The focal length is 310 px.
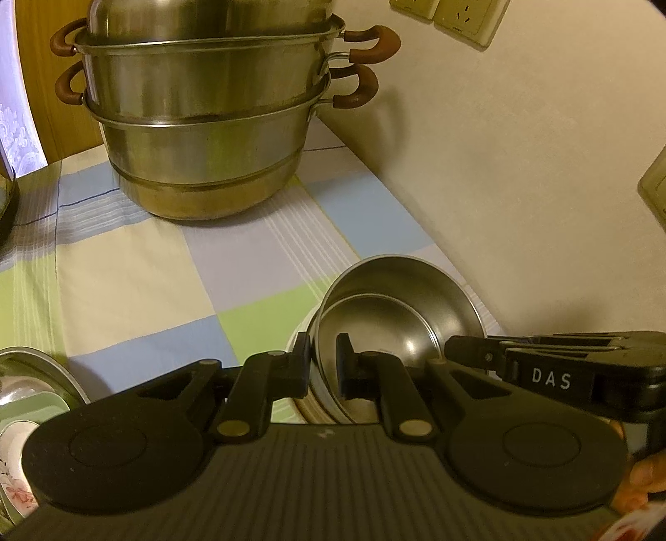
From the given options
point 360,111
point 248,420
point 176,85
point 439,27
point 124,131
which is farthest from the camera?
point 360,111

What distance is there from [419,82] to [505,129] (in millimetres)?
137

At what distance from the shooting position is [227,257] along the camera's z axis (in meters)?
0.323

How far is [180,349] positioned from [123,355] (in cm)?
5.8

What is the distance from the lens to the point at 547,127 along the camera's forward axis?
9.08 inches

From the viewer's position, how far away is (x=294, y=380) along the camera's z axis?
0.097 meters

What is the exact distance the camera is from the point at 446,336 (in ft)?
0.643

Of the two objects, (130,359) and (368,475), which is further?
(130,359)

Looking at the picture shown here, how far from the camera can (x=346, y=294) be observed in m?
0.198

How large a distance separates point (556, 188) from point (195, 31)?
0.354 meters

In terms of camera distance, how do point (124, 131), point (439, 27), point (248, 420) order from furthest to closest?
point (439, 27) → point (124, 131) → point (248, 420)

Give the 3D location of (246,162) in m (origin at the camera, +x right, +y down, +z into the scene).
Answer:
(-0.076, -0.097, 0.278)

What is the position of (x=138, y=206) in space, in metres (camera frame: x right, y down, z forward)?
(-0.234, -0.073, 0.334)

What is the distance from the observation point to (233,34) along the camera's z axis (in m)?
0.179

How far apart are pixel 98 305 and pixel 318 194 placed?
0.997 ft

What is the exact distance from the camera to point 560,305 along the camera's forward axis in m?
0.276

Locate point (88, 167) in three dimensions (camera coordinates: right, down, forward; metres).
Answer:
(-0.358, -0.147, 0.350)

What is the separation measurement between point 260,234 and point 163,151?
0.150 m

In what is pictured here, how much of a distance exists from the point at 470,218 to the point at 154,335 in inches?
14.89

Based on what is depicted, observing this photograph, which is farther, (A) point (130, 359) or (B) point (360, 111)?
(B) point (360, 111)

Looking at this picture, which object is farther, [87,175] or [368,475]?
[87,175]

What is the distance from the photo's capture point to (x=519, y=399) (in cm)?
6.3

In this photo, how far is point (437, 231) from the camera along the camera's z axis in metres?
0.410
